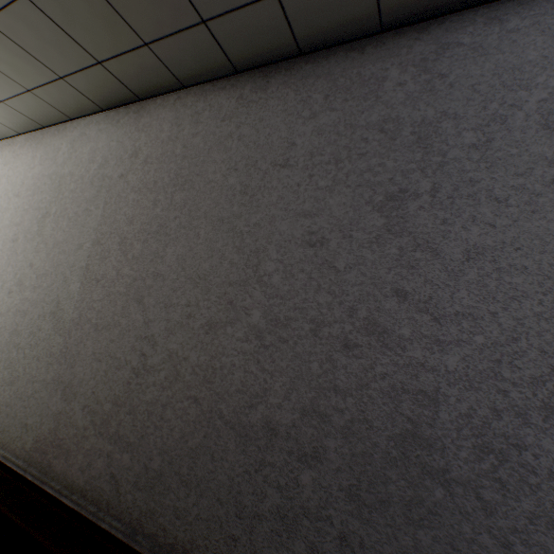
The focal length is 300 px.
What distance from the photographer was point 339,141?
1684mm

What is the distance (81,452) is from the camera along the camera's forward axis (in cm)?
199

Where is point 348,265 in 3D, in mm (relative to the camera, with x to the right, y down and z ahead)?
(360, -59, 1506)

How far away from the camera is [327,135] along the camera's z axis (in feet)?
5.67

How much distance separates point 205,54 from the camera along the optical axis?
2045mm

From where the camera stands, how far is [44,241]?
275 cm

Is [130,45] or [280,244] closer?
[280,244]

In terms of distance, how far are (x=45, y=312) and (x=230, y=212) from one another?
6.02 ft

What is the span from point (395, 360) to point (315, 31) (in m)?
1.91

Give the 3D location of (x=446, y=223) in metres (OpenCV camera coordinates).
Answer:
(0.77, -0.25, 1.36)

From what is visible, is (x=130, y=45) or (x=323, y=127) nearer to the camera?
(x=323, y=127)

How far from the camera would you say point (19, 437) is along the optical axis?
228 cm

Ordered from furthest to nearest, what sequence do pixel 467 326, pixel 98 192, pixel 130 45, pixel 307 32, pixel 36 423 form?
pixel 98 192 → pixel 36 423 → pixel 130 45 → pixel 307 32 → pixel 467 326

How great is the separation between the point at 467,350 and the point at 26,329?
3.15 m

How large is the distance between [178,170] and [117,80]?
1007mm

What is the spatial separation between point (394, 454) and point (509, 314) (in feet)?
2.36

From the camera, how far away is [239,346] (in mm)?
1670

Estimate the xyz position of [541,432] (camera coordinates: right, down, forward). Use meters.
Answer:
(0.93, 0.55, 1.08)

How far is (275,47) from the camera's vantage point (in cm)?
191

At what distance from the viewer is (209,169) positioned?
6.80 feet

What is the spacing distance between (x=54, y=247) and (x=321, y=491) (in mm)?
2787

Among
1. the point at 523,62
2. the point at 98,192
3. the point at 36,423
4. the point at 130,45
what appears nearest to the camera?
the point at 523,62
